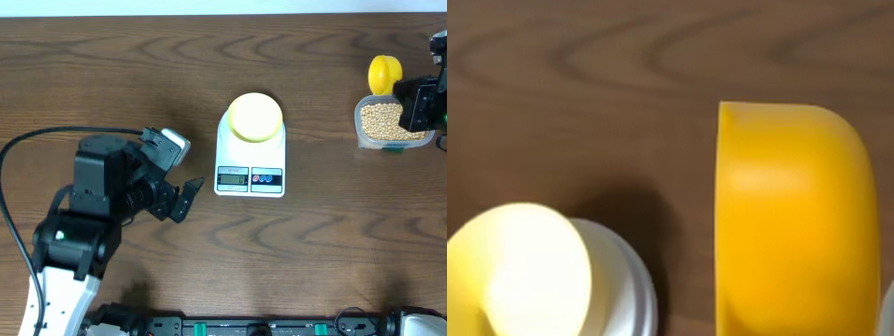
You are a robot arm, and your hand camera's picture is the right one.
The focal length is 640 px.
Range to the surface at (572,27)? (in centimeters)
Around 58.0 cm
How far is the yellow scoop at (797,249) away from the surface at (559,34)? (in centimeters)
Around 51.1 cm
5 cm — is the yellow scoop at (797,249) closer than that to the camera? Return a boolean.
False
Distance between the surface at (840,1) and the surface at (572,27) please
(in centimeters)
Around 23.3 cm
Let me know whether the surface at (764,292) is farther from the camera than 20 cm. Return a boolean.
False
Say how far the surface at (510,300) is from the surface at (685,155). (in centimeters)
Around 16.4 cm
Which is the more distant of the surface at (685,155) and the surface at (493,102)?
The surface at (493,102)
